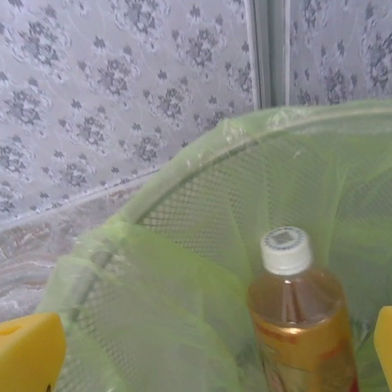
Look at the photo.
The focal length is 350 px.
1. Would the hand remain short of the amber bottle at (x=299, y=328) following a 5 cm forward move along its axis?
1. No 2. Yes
2.
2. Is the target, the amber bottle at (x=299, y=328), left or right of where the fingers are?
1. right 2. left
1.
